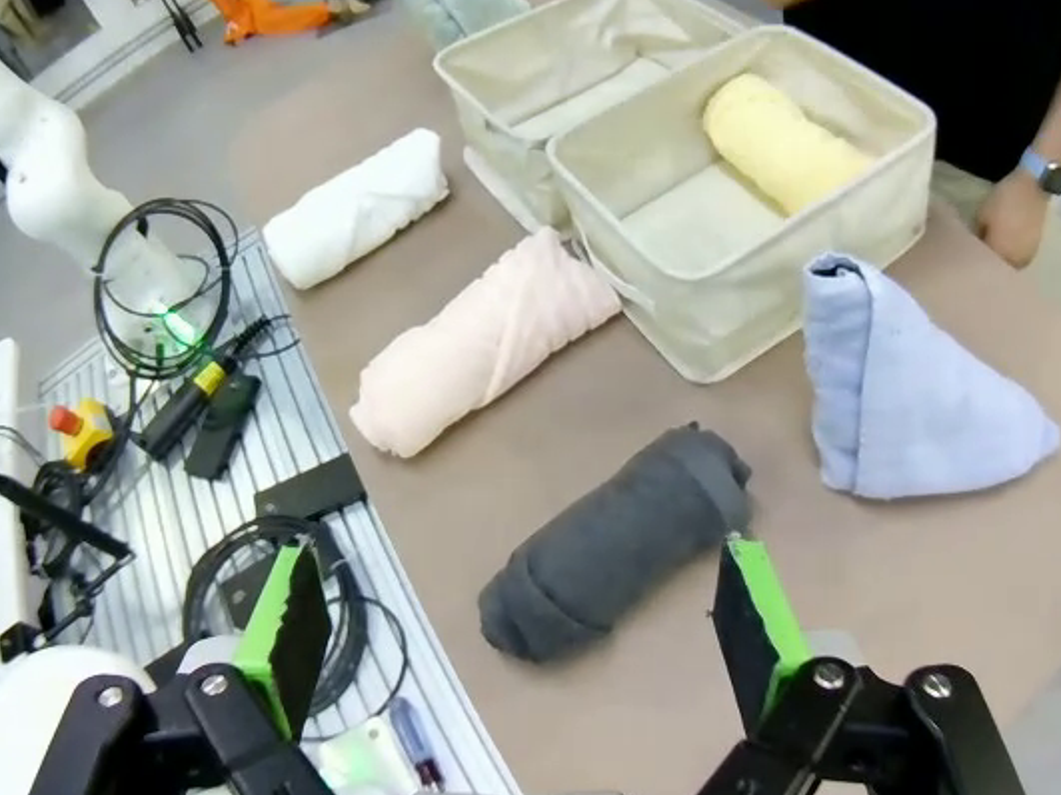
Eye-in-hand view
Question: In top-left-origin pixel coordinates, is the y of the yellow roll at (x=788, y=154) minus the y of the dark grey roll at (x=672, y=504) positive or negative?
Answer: negative

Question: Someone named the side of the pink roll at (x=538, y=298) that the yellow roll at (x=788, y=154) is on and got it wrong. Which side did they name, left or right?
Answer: left

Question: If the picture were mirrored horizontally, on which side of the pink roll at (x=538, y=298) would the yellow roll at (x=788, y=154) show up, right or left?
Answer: left

